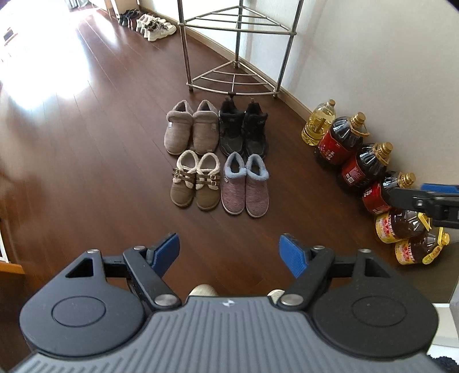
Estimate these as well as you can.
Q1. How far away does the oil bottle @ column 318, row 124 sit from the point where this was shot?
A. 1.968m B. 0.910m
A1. B

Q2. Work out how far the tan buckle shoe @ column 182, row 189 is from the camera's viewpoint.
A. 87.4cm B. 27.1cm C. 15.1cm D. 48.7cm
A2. A

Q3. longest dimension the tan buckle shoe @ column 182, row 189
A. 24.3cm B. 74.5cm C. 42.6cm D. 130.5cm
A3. A

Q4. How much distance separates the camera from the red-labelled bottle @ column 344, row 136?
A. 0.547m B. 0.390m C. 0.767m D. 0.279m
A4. C

